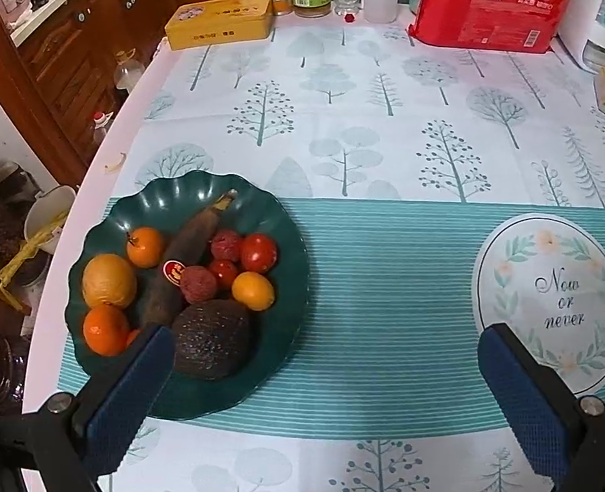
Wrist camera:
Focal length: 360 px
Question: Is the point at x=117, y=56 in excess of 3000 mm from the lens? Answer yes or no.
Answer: No.

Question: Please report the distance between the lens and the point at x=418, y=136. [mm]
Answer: Looking through the camera, the point at x=418, y=136 is about 404 mm away.

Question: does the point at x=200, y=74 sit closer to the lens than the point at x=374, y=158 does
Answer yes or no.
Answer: No.

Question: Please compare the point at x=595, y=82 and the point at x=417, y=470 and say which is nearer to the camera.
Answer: In the comparison between the point at x=595, y=82 and the point at x=417, y=470, the closer to the camera is the point at x=417, y=470.

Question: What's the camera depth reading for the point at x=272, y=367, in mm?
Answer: The distance from the camera to the point at x=272, y=367 is 266 mm.

